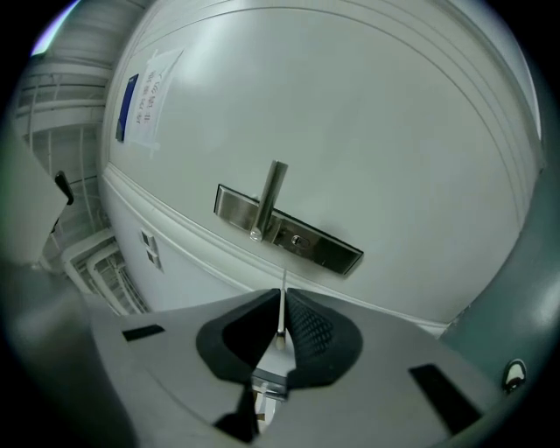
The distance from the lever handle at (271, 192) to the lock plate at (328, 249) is 157mm.
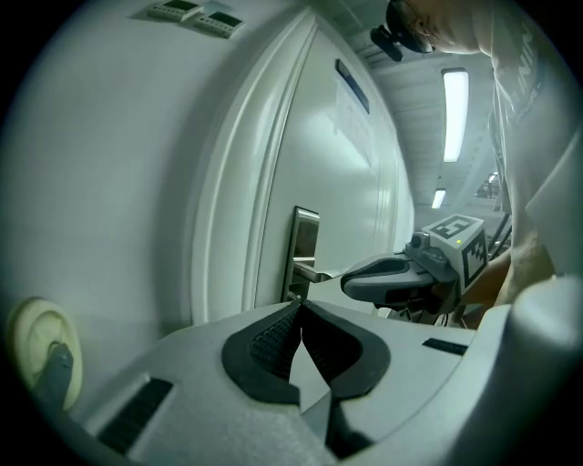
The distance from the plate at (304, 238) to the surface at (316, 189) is 118mm.
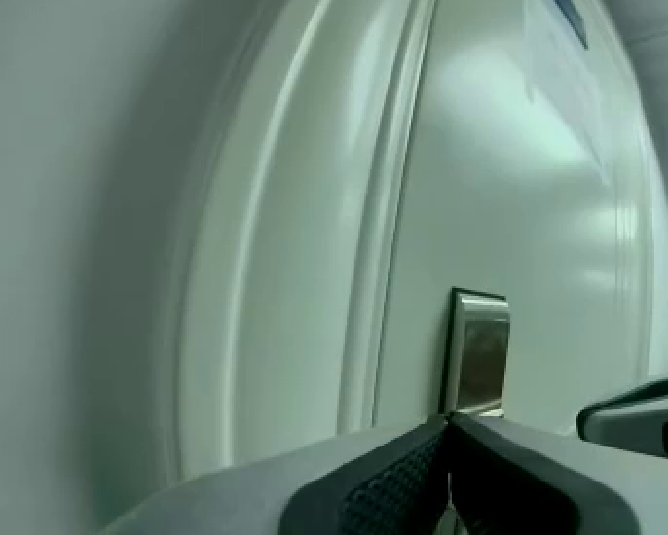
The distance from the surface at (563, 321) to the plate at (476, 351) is 202mm.
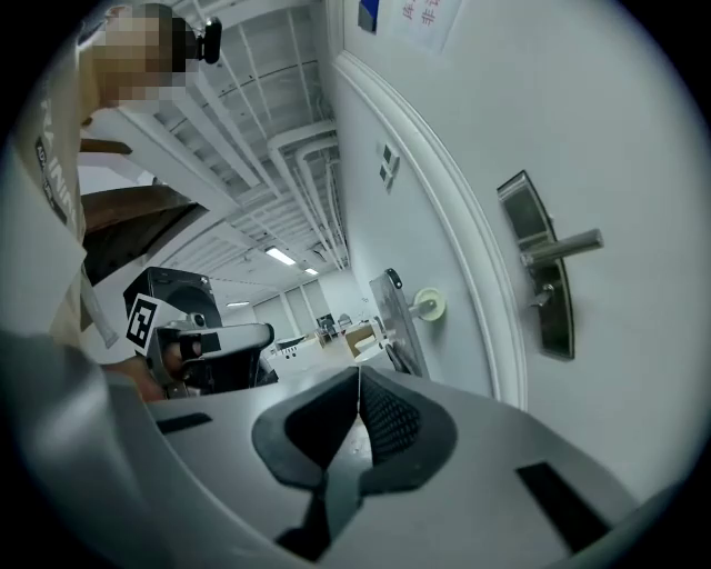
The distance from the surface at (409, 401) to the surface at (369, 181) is 1046mm.
